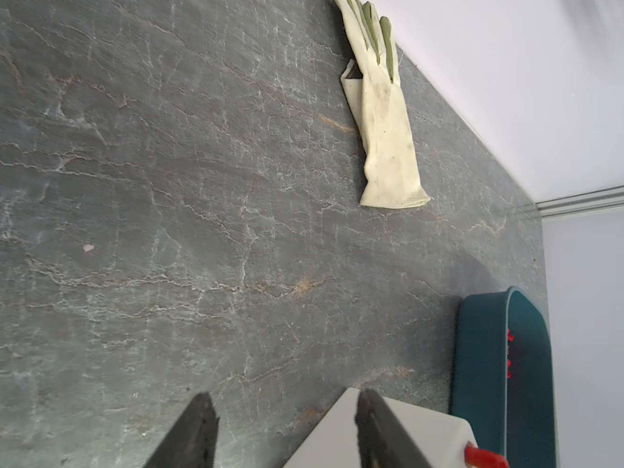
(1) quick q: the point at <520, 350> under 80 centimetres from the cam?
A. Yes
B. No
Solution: A. Yes
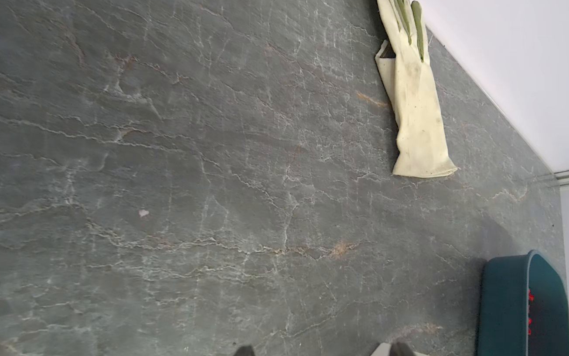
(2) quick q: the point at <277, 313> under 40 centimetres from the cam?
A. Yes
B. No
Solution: A. Yes
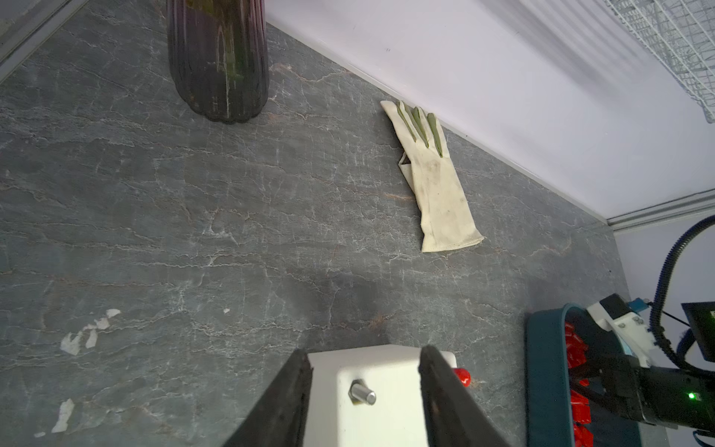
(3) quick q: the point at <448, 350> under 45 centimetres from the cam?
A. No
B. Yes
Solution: B. Yes
